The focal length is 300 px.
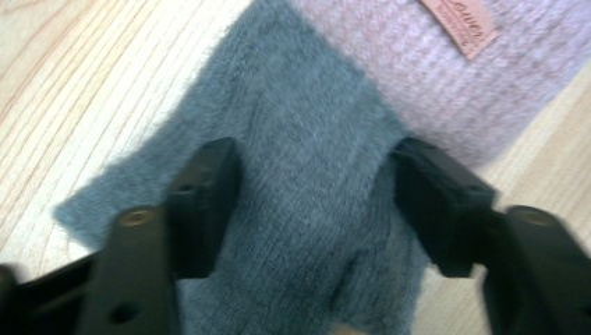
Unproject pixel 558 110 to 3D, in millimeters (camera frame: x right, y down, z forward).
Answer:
(101, -22, 115)

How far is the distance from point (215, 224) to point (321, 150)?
0.041m

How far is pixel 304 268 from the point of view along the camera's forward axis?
9.6 cm

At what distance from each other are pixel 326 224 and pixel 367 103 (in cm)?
4.2

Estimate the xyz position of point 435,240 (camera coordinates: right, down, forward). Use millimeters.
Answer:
(36, 19, 78)

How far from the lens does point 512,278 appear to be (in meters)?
0.057

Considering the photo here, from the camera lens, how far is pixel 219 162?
3.34 inches

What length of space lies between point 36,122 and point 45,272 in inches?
2.20

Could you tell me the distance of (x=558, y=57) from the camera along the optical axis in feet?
0.321

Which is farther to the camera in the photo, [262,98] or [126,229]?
[262,98]

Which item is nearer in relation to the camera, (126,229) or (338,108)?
(126,229)

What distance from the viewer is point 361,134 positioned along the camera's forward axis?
99mm

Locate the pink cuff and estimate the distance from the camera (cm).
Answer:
(446, 69), 9.7 cm

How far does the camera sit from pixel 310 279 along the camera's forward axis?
3.80 inches

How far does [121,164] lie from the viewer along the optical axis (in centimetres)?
10.7

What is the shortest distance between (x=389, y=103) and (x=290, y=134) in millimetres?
35

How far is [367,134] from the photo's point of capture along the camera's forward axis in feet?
0.326

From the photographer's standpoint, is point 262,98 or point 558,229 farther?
point 262,98
